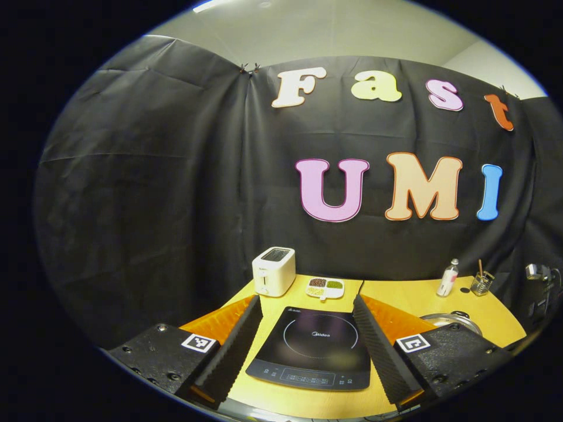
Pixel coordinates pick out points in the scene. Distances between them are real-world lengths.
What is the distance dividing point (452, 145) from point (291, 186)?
32.14 inches

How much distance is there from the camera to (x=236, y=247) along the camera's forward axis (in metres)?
1.022

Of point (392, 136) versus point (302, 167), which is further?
point (302, 167)

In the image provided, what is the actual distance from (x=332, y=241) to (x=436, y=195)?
53.8 centimetres

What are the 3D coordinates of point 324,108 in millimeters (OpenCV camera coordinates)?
(189, -579, 779)

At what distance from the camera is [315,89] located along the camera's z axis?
78.4cm

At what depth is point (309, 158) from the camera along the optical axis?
0.845 metres

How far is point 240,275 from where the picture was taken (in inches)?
40.67

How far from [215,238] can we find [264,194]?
1.182 ft

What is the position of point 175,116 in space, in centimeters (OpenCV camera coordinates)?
(-46.6, -44.3, 60.6)

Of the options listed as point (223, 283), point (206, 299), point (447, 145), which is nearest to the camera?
point (447, 145)

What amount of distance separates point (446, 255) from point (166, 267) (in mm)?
1234

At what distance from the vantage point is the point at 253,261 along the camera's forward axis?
2.233ft

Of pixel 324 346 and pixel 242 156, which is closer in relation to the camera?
pixel 324 346

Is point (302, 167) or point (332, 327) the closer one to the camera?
point (332, 327)

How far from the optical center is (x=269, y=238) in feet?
3.229

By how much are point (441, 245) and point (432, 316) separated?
0.430m

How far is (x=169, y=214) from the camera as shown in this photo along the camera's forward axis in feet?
2.139

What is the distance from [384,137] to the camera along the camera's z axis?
0.673m

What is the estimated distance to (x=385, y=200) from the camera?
0.712 meters

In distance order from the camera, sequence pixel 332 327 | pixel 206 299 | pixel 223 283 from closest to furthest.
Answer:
pixel 332 327, pixel 206 299, pixel 223 283

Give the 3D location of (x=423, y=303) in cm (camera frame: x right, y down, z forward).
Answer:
(53.6, 41.9, 48.6)

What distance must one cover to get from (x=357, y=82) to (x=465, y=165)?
0.703 m
